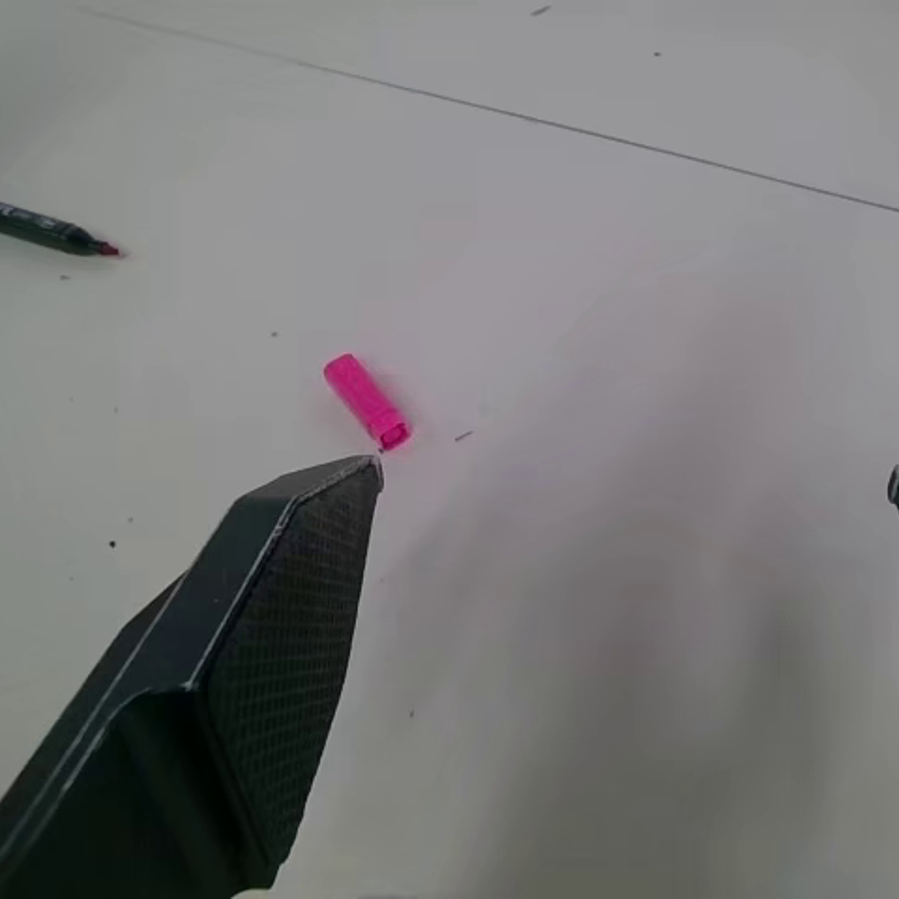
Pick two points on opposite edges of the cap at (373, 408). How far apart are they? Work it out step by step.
Real span: about 3.0 cm
Edges: (334, 357), (400, 443)
Span in pixels = sqrt((400 - 334)^2 + (443 - 357)^2) = 108 px
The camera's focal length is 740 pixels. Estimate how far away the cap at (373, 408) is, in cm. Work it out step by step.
Distance from the camera = focal length * real span / span in pixels = 740 * 3.0 / 108 = 20.6 cm
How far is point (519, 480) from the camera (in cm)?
18.4
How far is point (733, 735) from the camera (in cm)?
14.5
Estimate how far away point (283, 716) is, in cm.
7.0
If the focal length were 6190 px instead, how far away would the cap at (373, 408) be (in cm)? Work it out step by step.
Distance from the camera = focal length * real span / span in pixels = 6190 * 3.0 / 108 = 171.9 cm
